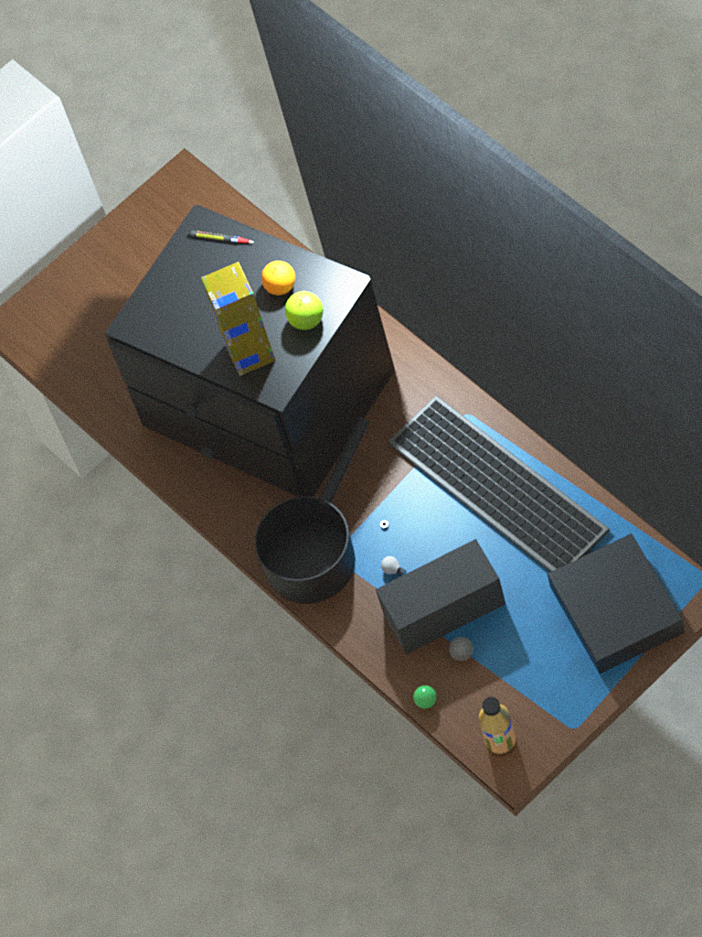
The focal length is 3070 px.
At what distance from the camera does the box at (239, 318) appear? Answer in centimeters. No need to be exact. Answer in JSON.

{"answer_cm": 525}

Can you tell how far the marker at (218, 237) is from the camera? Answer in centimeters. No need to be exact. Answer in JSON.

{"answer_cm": 553}

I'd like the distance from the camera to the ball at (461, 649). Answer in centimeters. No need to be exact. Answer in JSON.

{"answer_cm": 536}

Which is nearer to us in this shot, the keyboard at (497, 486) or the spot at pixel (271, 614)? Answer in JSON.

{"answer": "keyboard at (497, 486)"}

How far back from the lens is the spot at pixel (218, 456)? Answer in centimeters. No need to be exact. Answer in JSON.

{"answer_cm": 564}

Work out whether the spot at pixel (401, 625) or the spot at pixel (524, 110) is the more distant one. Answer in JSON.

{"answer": "spot at pixel (524, 110)"}

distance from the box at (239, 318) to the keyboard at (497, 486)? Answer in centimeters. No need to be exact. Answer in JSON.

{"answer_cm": 61}

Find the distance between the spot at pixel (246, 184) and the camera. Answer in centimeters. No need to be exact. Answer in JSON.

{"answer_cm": 712}

